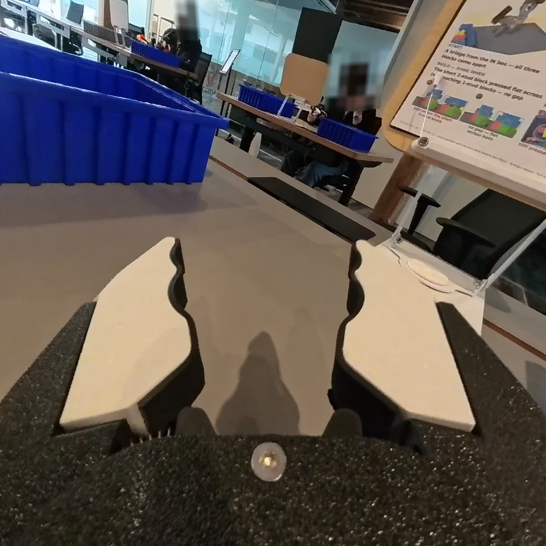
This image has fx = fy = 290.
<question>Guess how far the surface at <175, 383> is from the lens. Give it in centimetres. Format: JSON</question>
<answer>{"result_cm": 6.7}</answer>
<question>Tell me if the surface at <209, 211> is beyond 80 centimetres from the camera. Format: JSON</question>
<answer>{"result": false}</answer>
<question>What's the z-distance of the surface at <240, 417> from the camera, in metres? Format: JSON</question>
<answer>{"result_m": 0.175}</answer>
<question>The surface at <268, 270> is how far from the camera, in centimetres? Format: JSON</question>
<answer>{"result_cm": 31.4}</answer>
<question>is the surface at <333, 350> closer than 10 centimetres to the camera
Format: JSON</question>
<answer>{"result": false}</answer>
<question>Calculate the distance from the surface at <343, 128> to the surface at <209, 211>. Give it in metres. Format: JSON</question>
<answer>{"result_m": 1.600}</answer>
